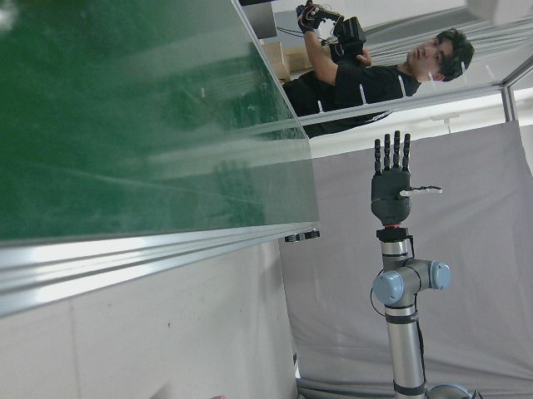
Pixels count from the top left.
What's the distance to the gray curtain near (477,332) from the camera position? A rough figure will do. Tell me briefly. Roughly 138 cm from the viewpoint.
